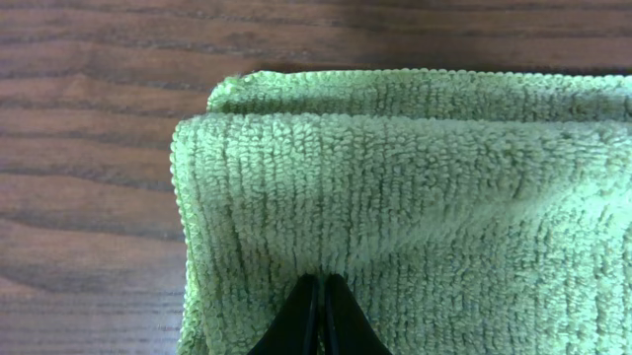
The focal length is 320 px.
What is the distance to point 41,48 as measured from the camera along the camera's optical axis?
0.339 feet

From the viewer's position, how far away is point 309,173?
87 mm

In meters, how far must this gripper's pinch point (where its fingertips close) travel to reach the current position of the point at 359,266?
0.016

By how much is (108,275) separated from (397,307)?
91 mm

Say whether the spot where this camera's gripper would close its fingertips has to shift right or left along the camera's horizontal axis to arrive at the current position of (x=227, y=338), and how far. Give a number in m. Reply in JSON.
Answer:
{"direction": "left", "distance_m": 0.025}

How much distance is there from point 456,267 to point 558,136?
4.5 centimetres

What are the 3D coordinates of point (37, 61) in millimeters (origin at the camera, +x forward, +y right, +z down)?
(103, -91, -38)

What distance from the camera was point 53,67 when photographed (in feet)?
0.338

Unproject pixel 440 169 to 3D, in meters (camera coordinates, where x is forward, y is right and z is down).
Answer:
(0.086, 0.033, -0.002)

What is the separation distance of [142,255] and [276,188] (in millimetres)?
52

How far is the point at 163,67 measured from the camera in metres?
0.102

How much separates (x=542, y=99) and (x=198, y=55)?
0.106 m

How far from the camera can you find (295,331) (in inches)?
2.44

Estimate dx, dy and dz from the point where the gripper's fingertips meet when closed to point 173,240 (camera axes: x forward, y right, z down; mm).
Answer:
(6, -45, -14)

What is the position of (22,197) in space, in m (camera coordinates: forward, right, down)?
(0.103, -0.096, 0.006)

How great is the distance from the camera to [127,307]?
0.101m

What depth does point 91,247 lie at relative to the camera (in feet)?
0.334

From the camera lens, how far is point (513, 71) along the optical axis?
9.9 cm

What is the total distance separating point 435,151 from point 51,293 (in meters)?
0.126

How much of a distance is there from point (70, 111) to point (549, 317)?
0.524ft

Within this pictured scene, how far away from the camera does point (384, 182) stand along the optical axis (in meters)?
0.087
